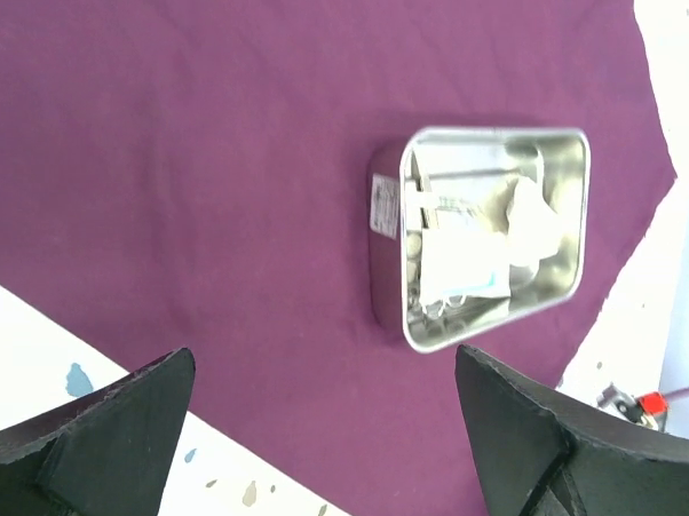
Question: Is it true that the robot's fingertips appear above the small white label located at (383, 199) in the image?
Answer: No.

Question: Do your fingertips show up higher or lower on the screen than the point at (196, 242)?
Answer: The fingertips are lower in the 2D image.

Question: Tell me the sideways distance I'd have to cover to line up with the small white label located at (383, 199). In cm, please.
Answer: 3.3 centimetres right, more or less.

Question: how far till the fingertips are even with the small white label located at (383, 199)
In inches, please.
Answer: 6.5 inches.

